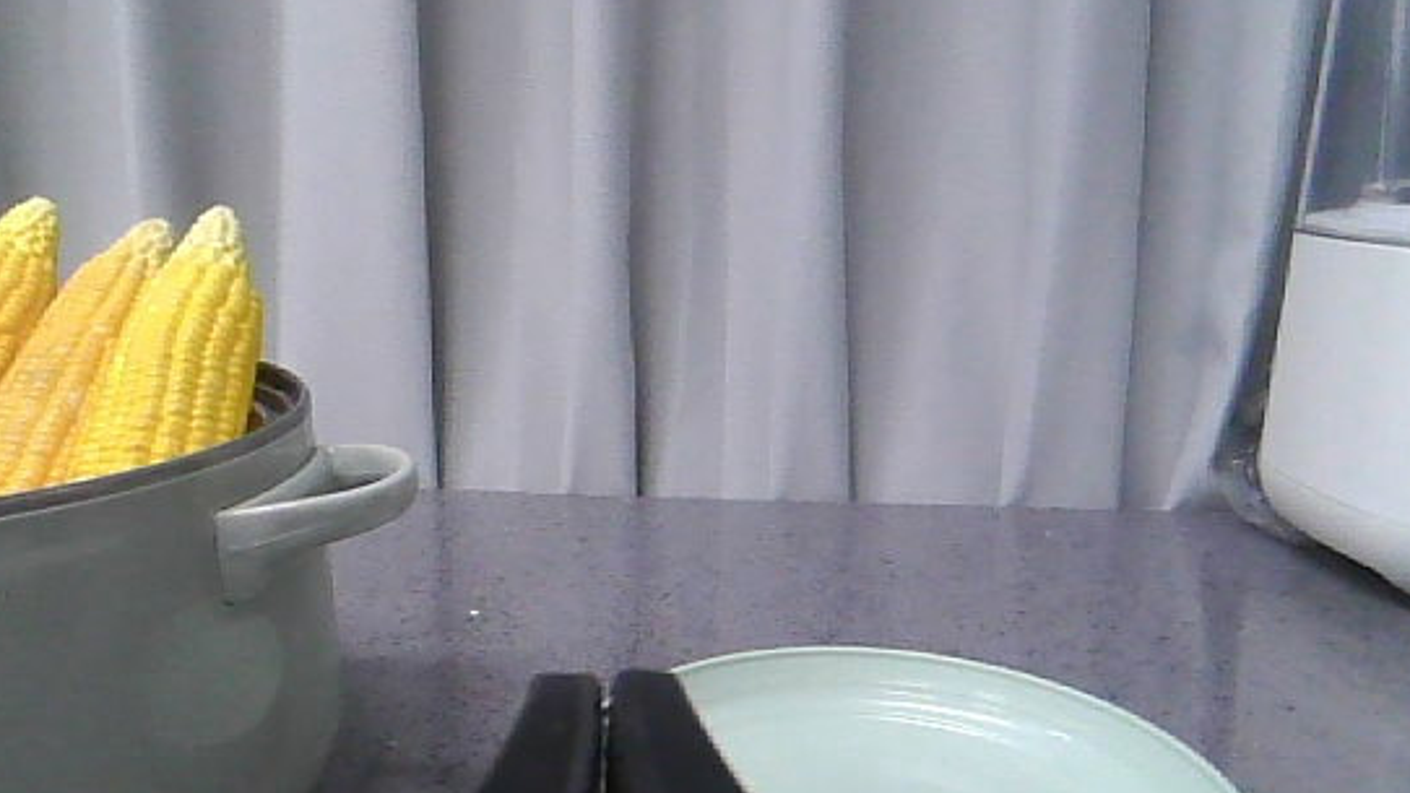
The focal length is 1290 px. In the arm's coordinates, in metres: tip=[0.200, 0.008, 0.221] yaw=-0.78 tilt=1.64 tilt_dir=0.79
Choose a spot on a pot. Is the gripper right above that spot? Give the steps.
Pot: at (40, 750)
Where the gripper would land: below the image
Error right in the image ≈ -0.126 m
Error up in the image ≈ 0.149 m
Image right, in the arm's axes = (cos(yaw), sin(yaw)) = (cos(-0.78), sin(-0.78)) = (0.711, -0.703)
Image up, in the arm's axes = (-sin(yaw), cos(yaw)) = (0.703, 0.711)
Move = error right · image right + error up · image up = -0.126 · (0.711, -0.703) + 0.149 · (0.703, 0.711) = (0.015, 0.195) m
Target = tip + move = (0.200, 0.008) + (0.015, 0.195) = (0.215, 0.203) m
Distance to move = √(0.015² + 0.195²) = 0.196 m
Lined up (within 0.02 m)? 0.196 ≥ 0.02, so no
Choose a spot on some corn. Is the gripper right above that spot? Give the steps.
Corn: at (66, 360)
Where the gripper would land: below the image
Error right in the image ≈ -0.170 m
Error up in the image ≈ 0.291 m
Image right, in the arm's axes = (cos(yaw), sin(yaw)) = (cos(-0.78), sin(-0.78)) = (0.711, -0.703)
Image up, in the arm's axes = (-sin(yaw), cos(yaw)) = (0.703, 0.711)
Move = error right · image right + error up · image up = -0.170 · (0.711, -0.703) + 0.291 · (0.703, 0.711) = (0.084, 0.326) m
Target = tip + move = (0.200, 0.008) + (0.084, 0.326) = (0.284, 0.334) m
Distance to move = √(0.084² + 0.326²) = 0.337 m
Lined up (within 0.02 m)? 0.337 ≥ 0.02, so no
